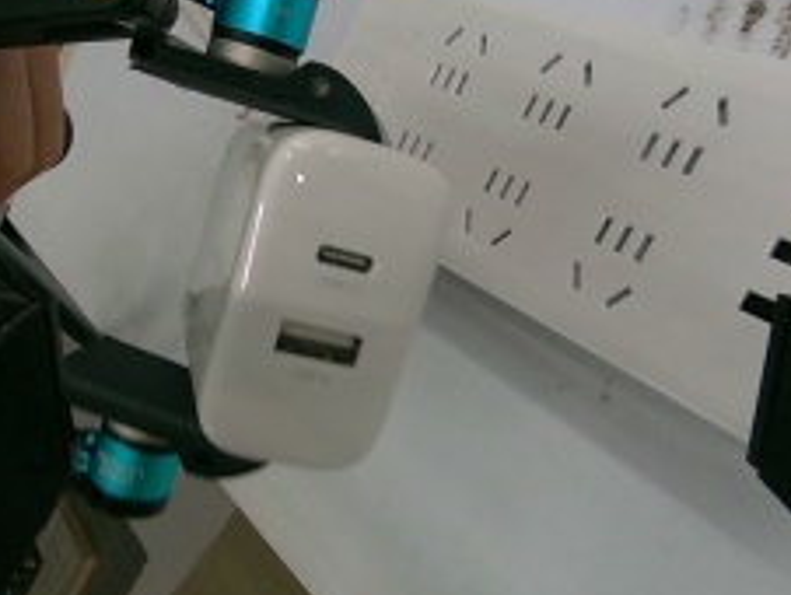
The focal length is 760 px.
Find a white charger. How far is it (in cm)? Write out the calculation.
Location: (327, 225)
Edges: (267, 459), (350, 137)
Span in the image = √((350 - 267)² + (459 - 137)²) = 333 px
Physical span ≈ 3.8 cm
Distance from the camera = focal length × physical span / span in the image = 760 × 3.8 / 333 = 8.7 cm
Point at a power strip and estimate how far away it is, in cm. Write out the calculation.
Location: (687, 176)
Edges: (639, 374), (710, 46)
Span in the image = √((710 - 639)² + (374 - 46)²) = 336 px
Physical span ≈ 8.8 cm
Distance from the camera = focal length × physical span / span in the image = 760 × 8.8 / 336 = 19.9 cm
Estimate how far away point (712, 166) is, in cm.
19.1
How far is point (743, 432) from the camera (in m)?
0.172
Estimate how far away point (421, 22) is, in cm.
27.1
